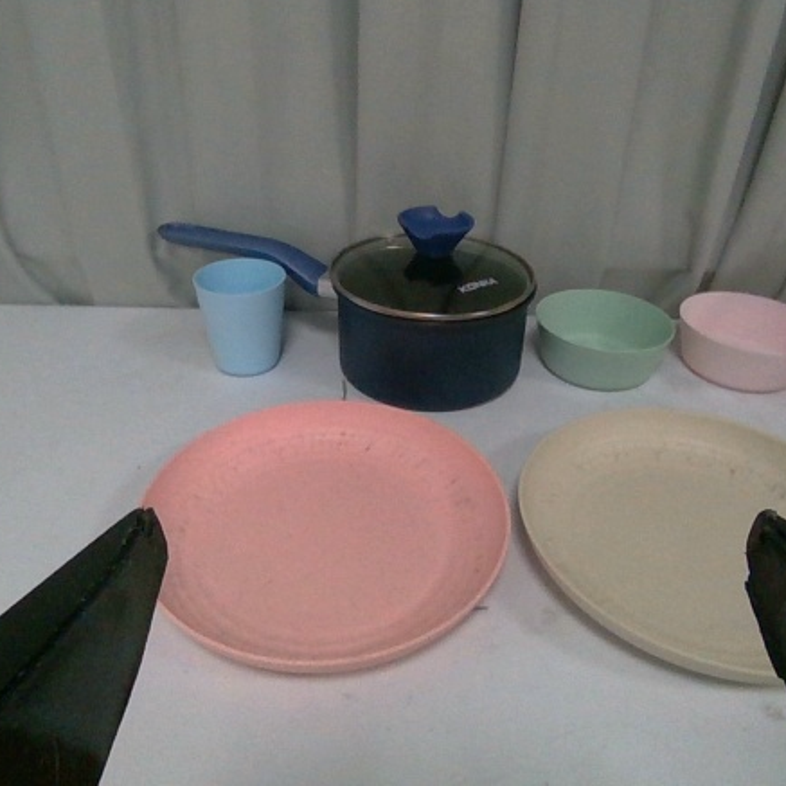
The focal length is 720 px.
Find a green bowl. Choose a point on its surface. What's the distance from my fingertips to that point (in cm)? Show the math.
Where the fingertips would meet: pixel (438, 516), depth ~ 10.2 cm
Green bowl: pixel (598, 331), depth ~ 67.9 cm
Forward = object depth - fingertip depth = 67.9 - 10.2 = 57.7 cm
Right of the fingertips ~ 20.2 cm
Down from the fingertips ~ -5.2 cm
Straight-line distance = sqrt(forward**2 + right**2 + down**2) = sqrt(57.7**2 + 20.2**2 + (-5.2)**2) = 61.4 cm
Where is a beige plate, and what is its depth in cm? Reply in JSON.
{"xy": [641, 499], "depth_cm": 48.6}
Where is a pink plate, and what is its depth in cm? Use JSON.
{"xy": [337, 529], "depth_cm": 45.9}
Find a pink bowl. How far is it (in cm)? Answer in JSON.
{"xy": [732, 319], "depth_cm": 67.6}
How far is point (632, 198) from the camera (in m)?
0.64
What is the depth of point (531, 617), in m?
0.41
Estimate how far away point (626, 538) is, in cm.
45.2
